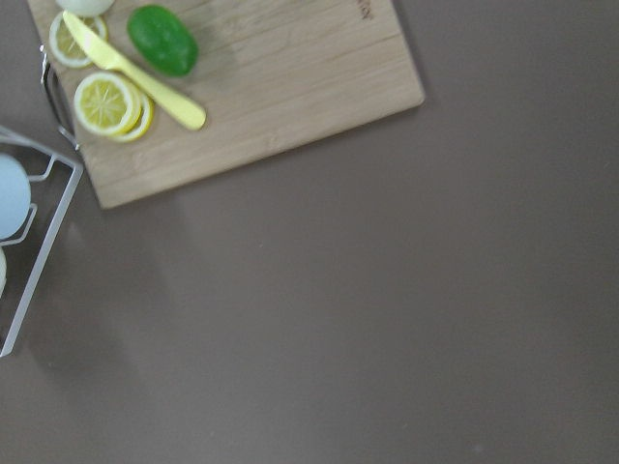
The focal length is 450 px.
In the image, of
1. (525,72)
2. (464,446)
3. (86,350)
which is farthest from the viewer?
(86,350)

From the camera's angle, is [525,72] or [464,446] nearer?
[525,72]

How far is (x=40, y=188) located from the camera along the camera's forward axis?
0.461 m

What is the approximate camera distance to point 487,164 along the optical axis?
1.360ft

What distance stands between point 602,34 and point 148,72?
1.353 ft

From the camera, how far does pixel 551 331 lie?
1.374 feet

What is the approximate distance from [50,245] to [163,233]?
12.3 centimetres

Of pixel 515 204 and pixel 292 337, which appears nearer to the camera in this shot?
pixel 515 204

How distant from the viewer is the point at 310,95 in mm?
412

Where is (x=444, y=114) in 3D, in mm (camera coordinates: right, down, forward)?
(124, -111, 415)

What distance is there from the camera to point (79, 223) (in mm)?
461

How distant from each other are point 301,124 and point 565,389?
13.79 inches

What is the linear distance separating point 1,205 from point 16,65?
0.184 m

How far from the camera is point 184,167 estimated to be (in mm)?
429

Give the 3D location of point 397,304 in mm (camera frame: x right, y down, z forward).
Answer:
(85, 67, 432)

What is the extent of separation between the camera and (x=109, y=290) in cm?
46.2

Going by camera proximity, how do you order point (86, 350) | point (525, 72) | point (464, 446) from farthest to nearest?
1. point (86, 350)
2. point (464, 446)
3. point (525, 72)

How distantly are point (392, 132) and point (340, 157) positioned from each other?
53 millimetres

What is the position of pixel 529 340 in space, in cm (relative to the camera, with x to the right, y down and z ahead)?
(20.6, 10.0, 42.2)

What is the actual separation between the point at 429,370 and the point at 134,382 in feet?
0.983

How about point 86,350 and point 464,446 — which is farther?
point 86,350

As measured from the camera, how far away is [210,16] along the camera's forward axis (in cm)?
41.6

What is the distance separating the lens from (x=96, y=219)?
1.505 feet
